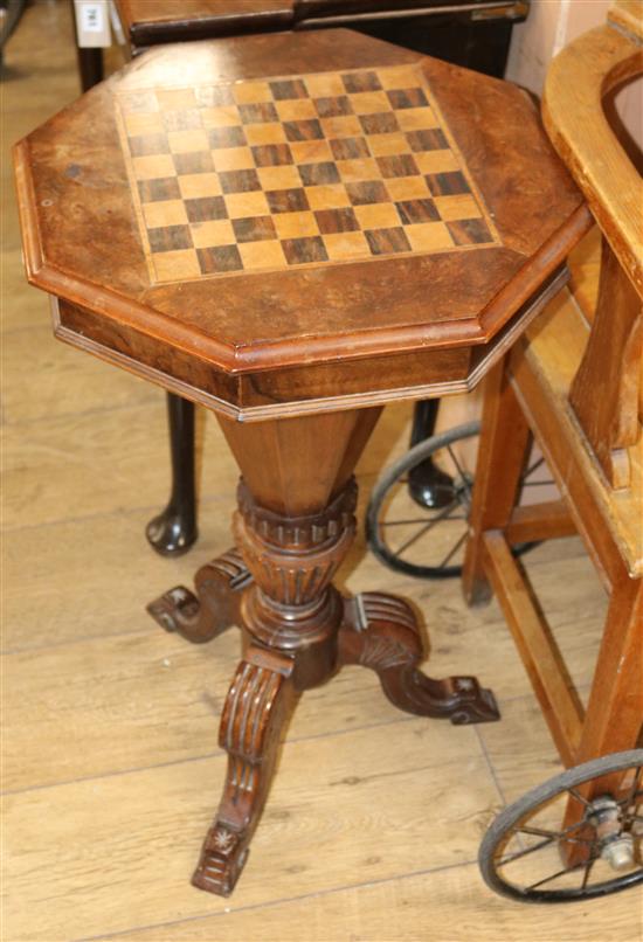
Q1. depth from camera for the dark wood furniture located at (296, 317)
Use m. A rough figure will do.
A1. Estimated at 1.5 meters.

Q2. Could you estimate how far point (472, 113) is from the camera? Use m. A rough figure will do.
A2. The depth is 1.7 meters.

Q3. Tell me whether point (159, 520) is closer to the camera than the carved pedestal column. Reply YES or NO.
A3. NO

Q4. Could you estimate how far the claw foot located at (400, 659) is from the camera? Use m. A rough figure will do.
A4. 2.0 meters, roughly.

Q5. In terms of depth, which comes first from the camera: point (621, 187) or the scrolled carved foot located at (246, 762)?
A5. Point (621, 187) is closer.

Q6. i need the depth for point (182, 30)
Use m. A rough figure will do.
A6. I'd say 1.9 meters.

